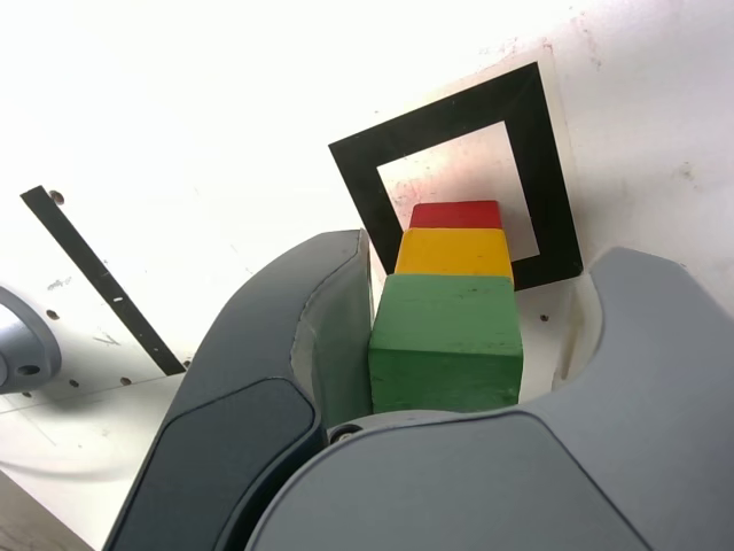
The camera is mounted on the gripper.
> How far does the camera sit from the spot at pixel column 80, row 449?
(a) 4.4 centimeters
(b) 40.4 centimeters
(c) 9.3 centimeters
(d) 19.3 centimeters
(b) 40.4 centimeters
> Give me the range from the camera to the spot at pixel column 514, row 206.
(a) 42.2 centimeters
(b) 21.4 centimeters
(b) 21.4 centimeters
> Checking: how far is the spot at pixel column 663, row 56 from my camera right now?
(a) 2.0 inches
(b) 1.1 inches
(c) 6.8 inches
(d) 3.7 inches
(c) 6.8 inches
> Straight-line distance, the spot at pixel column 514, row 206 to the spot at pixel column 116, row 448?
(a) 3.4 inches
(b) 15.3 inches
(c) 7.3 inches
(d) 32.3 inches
(b) 15.3 inches
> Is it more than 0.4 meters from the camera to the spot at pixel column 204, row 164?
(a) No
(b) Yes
(a) No
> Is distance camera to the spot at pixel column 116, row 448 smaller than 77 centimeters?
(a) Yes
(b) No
(a) Yes
